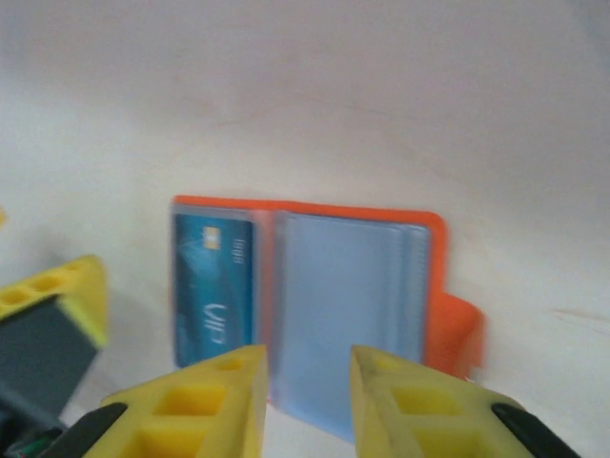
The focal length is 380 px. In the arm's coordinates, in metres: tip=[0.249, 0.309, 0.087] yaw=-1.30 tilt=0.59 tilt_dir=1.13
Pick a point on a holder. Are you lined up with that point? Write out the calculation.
Holder: at (429, 286)
Where the gripper would land: (380, 299)
Error right in the image ≈ 0.017 m
Error up in the image ≈ 0.007 m
Image right, in the arm's axes = (cos(yaw), sin(yaw)) = (cos(-1.30), sin(-1.30)) = (0.267, -0.964)
Image up, in the arm's axes = (-sin(yaw), cos(yaw)) = (0.964, 0.267)
Move = error right × image right + error up × image up = 0.017 × (0.267, -0.964) + 0.007 × (0.964, 0.267) = (0.011, -0.015) m
New position = tip + move = (0.249, 0.309) + (0.011, -0.015) = (0.260, 0.294) m
Length of the move = √(0.011² + (-0.015)²) = 0.019 m
Lined up (within 0.02 m)? 0.019 < 0.02, so yes
